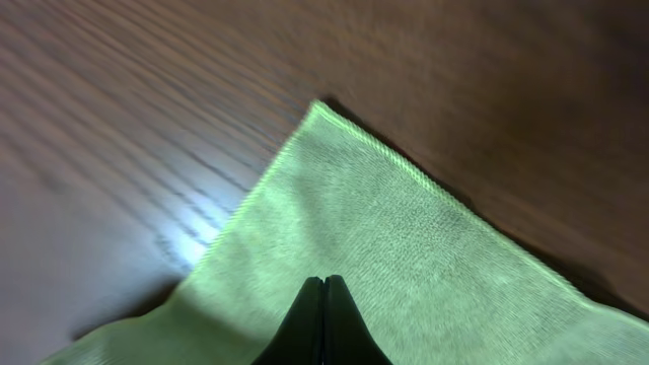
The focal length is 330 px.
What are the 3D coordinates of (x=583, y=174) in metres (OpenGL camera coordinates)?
(0.123, 0.003, -0.153)

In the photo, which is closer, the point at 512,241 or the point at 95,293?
the point at 512,241

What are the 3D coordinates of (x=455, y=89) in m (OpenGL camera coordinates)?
(0.064, 0.043, -0.156)

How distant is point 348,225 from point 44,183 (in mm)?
183

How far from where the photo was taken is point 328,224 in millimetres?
173

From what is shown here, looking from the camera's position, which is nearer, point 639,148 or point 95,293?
point 639,148

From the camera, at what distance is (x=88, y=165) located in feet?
0.620

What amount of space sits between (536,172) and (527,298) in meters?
0.064

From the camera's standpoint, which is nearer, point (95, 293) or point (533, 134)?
point (533, 134)

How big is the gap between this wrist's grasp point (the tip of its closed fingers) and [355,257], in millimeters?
81

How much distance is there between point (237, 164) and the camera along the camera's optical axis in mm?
176

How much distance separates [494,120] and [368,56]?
6.7 cm

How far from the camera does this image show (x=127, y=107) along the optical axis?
181 mm

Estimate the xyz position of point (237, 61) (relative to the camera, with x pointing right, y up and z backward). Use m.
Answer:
(-0.043, 0.062, -0.168)

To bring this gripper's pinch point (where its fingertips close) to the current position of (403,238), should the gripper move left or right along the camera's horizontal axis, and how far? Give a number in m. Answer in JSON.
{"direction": "right", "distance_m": 0.042}

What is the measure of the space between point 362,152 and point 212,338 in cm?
13.8

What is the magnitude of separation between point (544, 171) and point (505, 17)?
0.242 feet

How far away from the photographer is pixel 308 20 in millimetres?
161

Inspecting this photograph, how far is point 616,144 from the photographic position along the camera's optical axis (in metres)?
0.149

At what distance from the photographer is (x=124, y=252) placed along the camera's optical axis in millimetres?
194

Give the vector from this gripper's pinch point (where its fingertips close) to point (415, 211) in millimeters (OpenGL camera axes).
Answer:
(47, 20, -71)

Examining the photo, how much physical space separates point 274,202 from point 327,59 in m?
0.078

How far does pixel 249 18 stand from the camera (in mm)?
165

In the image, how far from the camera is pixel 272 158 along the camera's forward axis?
17.3cm

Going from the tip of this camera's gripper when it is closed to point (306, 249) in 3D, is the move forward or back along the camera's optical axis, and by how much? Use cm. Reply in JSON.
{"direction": "forward", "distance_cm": 8.2}
